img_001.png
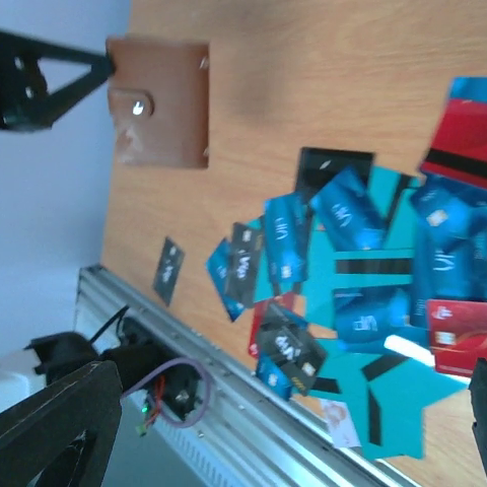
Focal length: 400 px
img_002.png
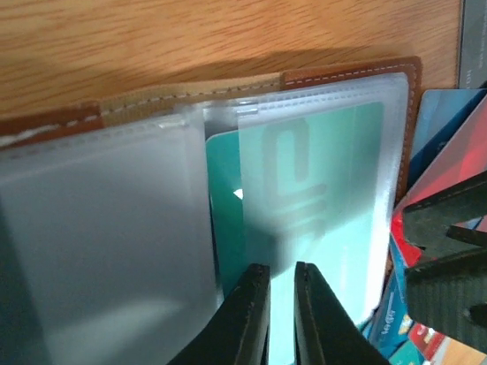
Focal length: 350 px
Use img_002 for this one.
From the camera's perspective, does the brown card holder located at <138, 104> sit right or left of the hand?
left

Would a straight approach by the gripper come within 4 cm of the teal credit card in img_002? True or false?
true

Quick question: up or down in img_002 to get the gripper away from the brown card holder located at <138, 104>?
down

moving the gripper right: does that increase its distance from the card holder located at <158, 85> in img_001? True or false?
true

